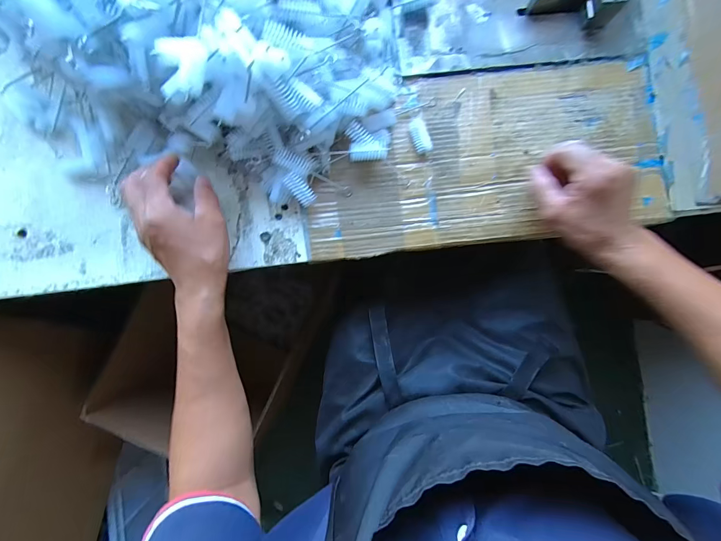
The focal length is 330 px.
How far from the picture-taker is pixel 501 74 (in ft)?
1.361

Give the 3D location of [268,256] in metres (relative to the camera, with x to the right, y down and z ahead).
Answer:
(-0.113, -0.018, 0.400)

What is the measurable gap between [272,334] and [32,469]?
55.5 cm

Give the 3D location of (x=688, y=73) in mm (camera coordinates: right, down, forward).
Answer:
(418, -251, 416)

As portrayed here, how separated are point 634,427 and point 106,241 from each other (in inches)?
58.80

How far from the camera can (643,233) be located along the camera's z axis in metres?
0.341

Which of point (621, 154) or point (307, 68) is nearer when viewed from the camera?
point (307, 68)

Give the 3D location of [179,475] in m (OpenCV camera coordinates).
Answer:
(-0.180, 0.205, 0.326)

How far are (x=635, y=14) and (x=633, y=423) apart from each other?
47.11 inches

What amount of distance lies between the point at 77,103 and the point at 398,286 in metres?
0.463

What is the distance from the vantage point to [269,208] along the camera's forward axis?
0.402 meters

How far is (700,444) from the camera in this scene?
91.9cm

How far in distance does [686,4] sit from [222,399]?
29.49 inches

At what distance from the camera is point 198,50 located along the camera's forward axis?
0.271 meters

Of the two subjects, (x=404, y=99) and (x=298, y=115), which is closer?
(x=298, y=115)

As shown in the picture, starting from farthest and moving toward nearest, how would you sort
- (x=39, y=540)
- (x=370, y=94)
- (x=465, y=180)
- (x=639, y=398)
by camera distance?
(x=639, y=398) → (x=39, y=540) → (x=465, y=180) → (x=370, y=94)

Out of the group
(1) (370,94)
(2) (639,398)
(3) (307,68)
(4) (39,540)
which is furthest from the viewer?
(2) (639,398)

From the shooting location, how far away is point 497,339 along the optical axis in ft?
1.501

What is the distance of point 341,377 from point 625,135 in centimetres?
49.2

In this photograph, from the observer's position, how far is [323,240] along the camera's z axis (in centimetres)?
40.1

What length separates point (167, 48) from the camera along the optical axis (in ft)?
0.864

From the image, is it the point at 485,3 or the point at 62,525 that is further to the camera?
the point at 62,525

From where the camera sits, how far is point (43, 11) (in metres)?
0.267
